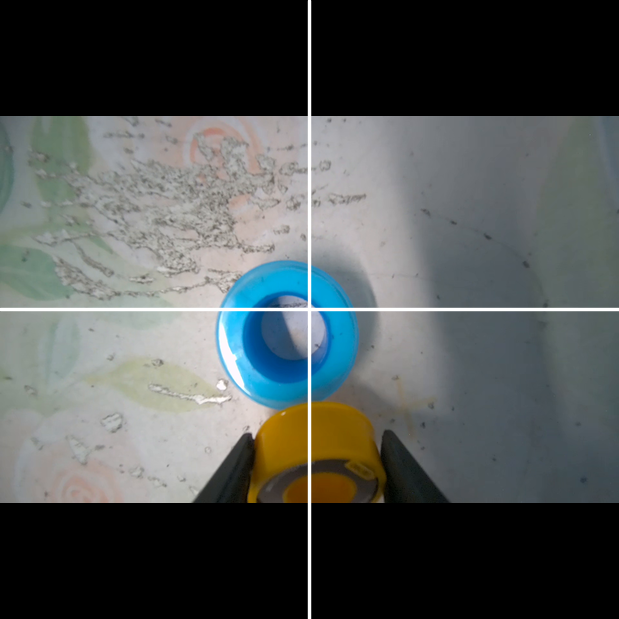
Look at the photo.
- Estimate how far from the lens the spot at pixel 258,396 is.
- Its depth is about 8.9 cm.
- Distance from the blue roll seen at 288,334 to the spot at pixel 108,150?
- Roughly 11.1 cm.
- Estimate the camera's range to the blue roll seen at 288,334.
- Around 10.7 cm.
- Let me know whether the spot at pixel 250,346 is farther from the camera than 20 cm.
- No.
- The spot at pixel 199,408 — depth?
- Looks like 11.2 cm.
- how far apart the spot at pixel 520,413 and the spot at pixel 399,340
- About 7.3 cm apart.
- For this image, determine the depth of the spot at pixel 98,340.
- Depth: 10.7 cm.
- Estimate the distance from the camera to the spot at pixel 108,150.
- The depth is 9.7 cm.
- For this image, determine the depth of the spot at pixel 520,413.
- Maybe 11.2 cm.
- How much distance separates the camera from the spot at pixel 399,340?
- That's 10.7 cm.
